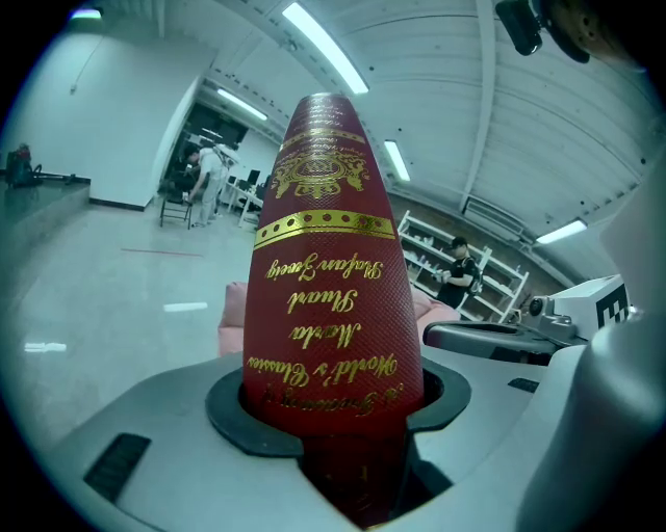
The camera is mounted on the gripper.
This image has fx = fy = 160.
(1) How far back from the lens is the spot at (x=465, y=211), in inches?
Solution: 109.8 in.
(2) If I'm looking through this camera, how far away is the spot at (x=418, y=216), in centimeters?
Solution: 368.9 cm.
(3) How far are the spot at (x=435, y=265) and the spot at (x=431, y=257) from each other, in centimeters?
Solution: 21.5 cm.
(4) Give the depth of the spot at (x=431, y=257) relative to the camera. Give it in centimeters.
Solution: 331.8 cm.
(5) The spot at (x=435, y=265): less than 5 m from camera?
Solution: Yes.
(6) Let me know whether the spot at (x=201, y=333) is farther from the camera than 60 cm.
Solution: Yes.
